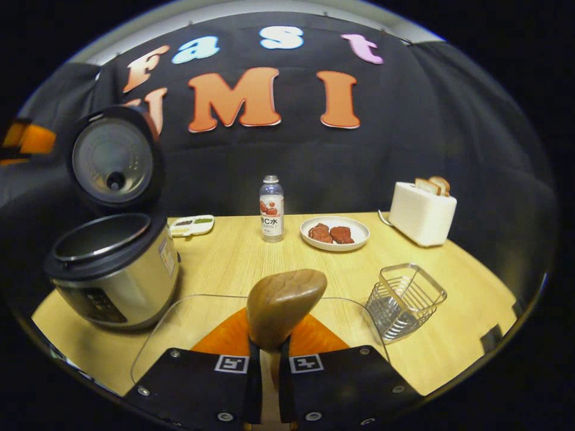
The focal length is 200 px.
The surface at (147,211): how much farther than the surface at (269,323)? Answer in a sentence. I'd say 9 in.
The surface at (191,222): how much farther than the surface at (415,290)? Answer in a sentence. I'd say 15 in.
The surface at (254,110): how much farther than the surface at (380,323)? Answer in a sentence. I'd say 15 in.
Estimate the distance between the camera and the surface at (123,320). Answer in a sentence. The depth is 6 in.
